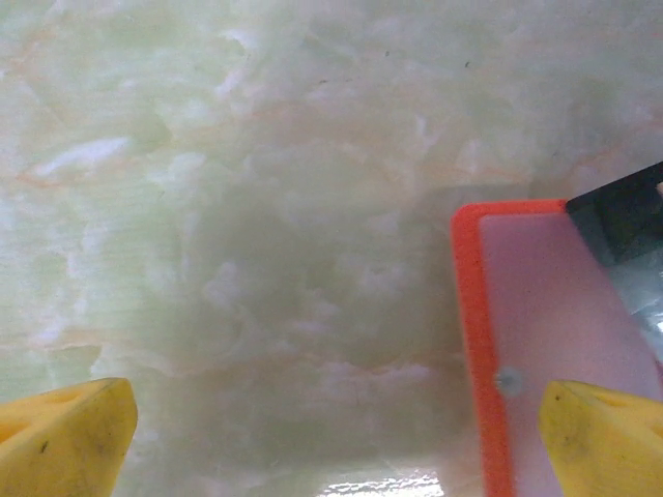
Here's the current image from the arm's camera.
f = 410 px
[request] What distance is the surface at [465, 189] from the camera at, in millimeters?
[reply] 137 mm
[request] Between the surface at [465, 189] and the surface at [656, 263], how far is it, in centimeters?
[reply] 5.7 cm
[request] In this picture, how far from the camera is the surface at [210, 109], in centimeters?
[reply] 13.5 cm
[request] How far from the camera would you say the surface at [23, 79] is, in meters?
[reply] 0.133 m
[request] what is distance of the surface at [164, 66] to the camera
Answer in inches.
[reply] 5.4 in
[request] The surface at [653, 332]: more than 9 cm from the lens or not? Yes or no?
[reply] yes
